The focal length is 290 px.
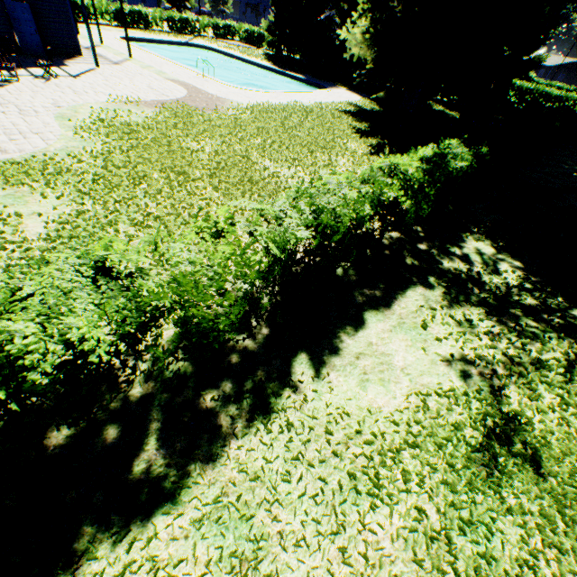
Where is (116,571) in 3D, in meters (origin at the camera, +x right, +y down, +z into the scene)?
(-1.50, 2.46, 2.51)

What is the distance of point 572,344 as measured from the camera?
5.00 m

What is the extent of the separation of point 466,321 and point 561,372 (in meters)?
1.52

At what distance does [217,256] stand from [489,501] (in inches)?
186

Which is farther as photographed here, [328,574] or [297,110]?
[297,110]

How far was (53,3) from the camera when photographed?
53.3 feet

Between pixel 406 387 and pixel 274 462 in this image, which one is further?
pixel 406 387

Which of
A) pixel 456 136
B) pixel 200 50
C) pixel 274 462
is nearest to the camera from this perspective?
pixel 274 462

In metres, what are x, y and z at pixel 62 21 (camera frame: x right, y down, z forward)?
(-13.20, -15.62, 16.86)

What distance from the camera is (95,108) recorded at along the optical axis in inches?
458

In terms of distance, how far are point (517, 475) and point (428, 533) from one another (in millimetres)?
1475

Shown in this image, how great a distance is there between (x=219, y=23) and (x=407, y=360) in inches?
2046

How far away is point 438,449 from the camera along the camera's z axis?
3.56m

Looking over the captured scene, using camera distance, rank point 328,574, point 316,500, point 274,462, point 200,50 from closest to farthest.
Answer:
point 328,574, point 316,500, point 274,462, point 200,50

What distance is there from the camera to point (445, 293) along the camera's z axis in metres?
6.14

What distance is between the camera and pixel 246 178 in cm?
894

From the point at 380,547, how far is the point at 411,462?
0.97m

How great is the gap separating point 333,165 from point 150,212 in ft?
23.7

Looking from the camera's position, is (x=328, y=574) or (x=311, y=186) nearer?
(x=328, y=574)

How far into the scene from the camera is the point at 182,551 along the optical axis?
2654 millimetres

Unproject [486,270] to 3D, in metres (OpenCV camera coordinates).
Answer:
(4.87, -0.43, 7.09)

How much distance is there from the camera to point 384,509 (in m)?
2.99

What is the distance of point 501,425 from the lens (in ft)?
12.2
